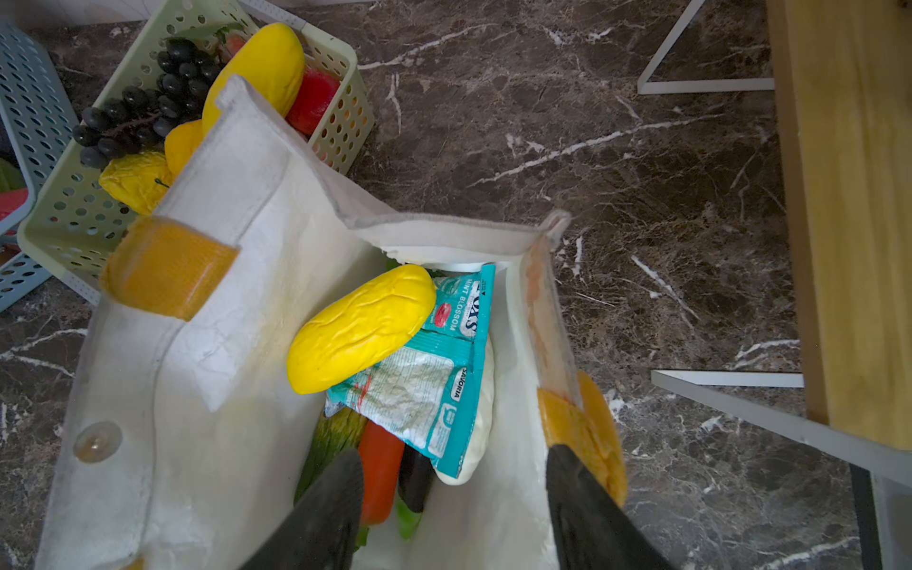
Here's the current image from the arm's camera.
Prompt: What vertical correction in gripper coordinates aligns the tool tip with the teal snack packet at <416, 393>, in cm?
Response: 7.8 centimetres down

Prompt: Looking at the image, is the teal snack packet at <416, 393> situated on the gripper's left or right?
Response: Left

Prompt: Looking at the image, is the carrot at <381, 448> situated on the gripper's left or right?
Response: Left

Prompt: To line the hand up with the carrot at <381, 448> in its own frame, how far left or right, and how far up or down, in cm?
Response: 5.9 centimetres left, then 14.6 centimetres down

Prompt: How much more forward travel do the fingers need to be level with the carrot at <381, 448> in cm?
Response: 11.7 centimetres

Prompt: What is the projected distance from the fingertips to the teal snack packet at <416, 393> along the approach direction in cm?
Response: 10.6 centimetres

